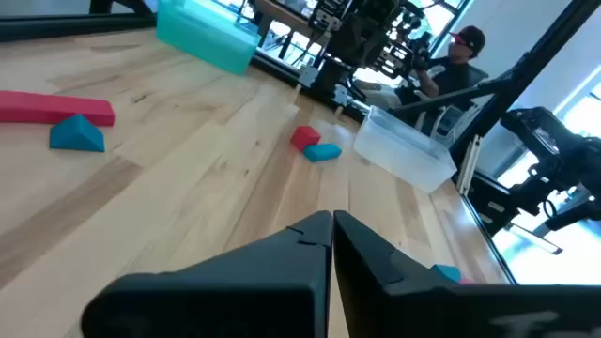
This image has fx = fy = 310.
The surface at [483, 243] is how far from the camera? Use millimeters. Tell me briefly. The surface at [483, 243] has a depth from the camera of 511 mm.
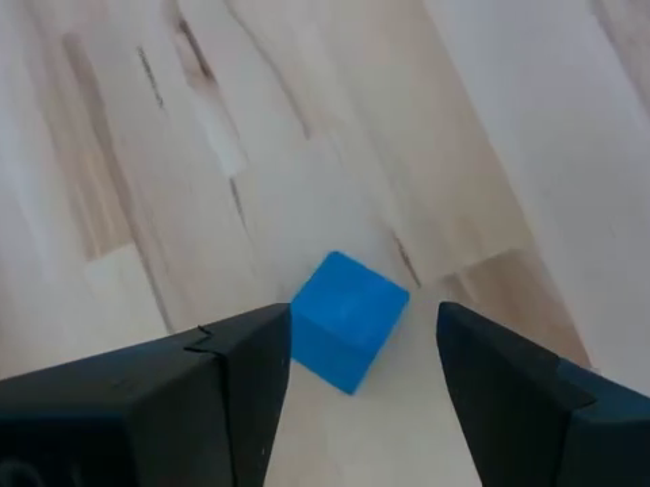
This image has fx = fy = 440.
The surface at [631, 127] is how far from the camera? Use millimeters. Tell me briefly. The surface at [631, 127] has a depth from the camera of 132 mm.
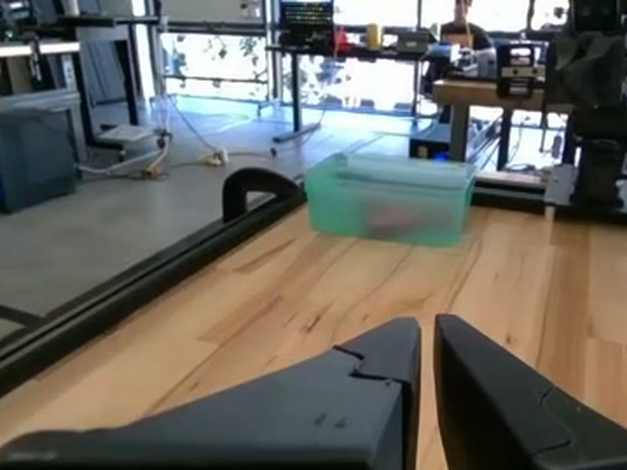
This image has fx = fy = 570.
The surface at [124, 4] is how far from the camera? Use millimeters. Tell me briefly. The surface at [124, 4] has a depth from the camera of 4650 mm.
